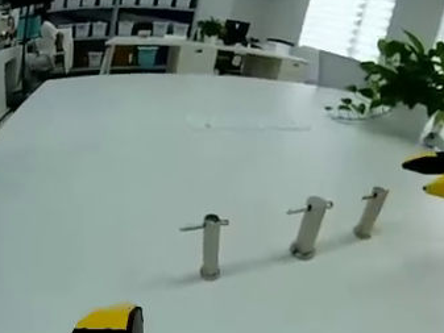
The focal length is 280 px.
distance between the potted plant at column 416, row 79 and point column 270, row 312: 83 cm
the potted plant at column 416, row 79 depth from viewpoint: 68 cm
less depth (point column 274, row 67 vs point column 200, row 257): point column 200, row 257
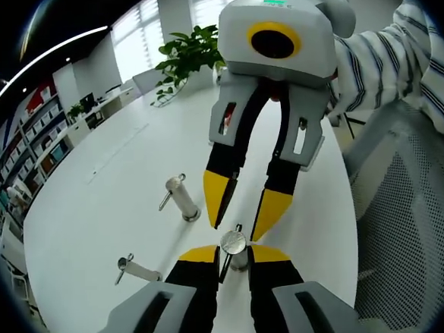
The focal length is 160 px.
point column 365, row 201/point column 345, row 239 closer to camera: point column 345, row 239
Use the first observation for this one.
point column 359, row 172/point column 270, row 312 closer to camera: point column 270, row 312
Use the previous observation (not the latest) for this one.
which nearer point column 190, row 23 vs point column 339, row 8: point column 339, row 8
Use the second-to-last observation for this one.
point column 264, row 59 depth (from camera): 341 cm
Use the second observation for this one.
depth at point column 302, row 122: 10 cm
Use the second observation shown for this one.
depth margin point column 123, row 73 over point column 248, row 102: 282 cm
